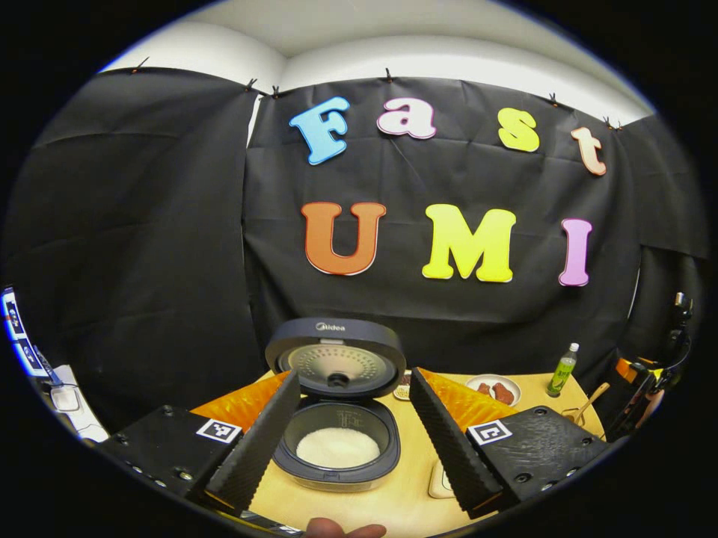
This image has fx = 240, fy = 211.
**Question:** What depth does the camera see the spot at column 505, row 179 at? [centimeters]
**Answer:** 66.8

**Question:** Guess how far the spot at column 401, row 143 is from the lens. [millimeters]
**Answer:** 733

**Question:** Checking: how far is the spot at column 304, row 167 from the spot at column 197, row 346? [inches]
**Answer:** 33.9

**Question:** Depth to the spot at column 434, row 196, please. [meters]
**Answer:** 0.745

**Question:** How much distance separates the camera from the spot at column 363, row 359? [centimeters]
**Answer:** 32.9

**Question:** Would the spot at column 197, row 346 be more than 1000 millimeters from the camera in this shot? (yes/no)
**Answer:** No

